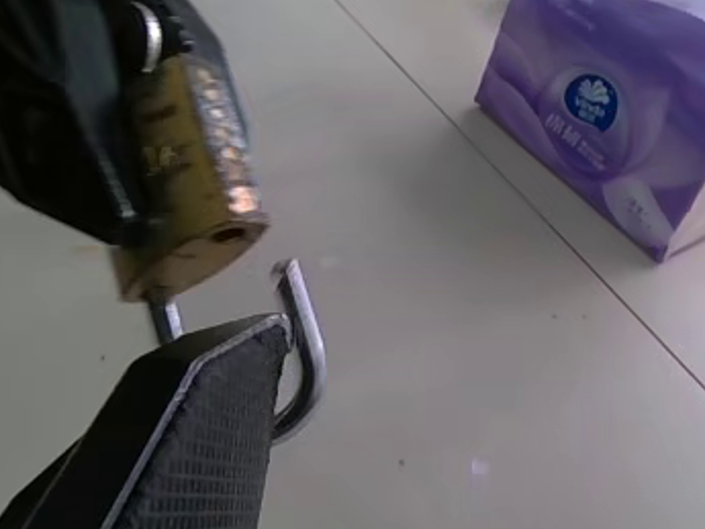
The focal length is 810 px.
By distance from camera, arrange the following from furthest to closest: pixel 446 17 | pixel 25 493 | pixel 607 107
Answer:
pixel 446 17
pixel 607 107
pixel 25 493

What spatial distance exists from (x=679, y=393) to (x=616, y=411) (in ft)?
0.10

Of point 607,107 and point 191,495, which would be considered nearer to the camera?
point 191,495

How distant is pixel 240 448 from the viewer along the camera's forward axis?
85 millimetres

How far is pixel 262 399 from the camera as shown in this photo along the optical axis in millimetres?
93

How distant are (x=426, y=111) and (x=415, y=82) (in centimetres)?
2.0

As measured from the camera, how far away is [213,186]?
0.347ft

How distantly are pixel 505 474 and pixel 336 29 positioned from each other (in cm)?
25.3

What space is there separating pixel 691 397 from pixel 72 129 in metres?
0.26

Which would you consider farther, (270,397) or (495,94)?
(495,94)

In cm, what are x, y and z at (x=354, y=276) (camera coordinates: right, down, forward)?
(0.1, 0.5, 29.7)

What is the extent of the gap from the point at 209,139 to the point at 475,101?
0.29 meters

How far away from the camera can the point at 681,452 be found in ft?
0.88

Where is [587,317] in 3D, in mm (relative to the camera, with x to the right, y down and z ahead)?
(93, 21, 312)

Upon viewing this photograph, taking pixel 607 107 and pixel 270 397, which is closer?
pixel 270 397

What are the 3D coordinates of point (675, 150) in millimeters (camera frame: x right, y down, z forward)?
(121, -43, 293)

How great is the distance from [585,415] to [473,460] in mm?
51

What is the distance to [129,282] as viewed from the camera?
109mm

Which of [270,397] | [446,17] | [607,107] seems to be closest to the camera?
[270,397]

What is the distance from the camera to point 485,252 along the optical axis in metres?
0.32

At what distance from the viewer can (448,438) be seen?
0.26 m

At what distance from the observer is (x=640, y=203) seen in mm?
322

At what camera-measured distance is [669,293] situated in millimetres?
326
